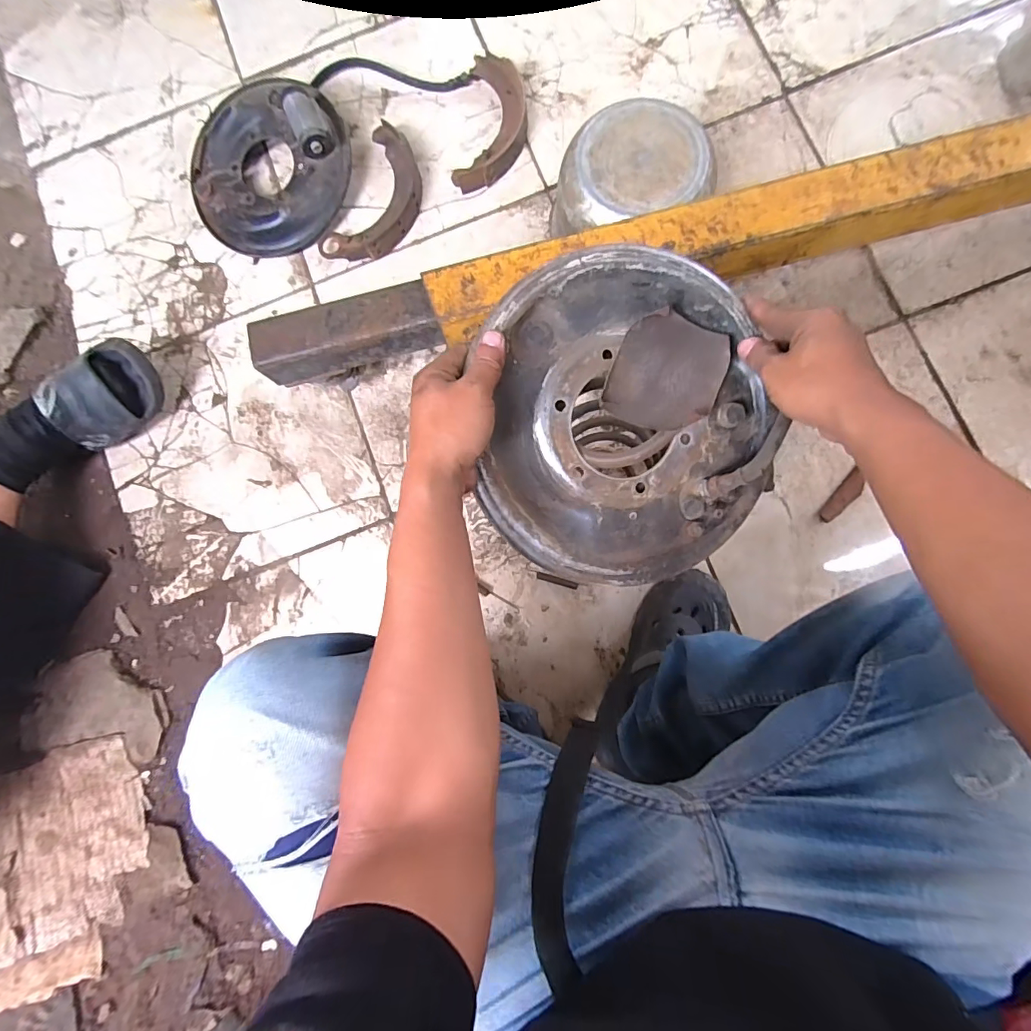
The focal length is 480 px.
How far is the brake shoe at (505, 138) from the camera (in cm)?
75.7
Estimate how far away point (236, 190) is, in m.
0.708
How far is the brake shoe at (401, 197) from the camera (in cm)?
76.2
